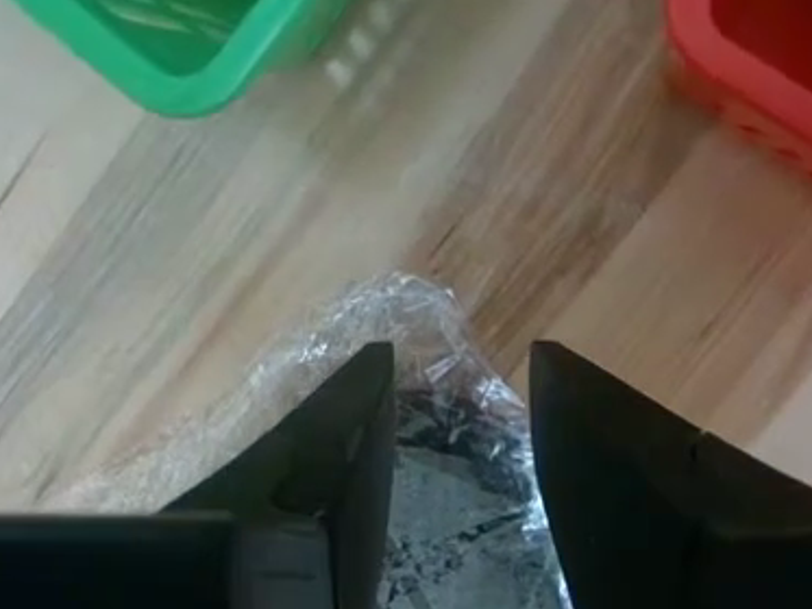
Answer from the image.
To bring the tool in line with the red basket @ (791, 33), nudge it right.
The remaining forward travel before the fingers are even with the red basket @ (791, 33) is 3.8 centimeters.
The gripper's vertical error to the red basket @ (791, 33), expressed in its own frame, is 4.9 centimeters up.
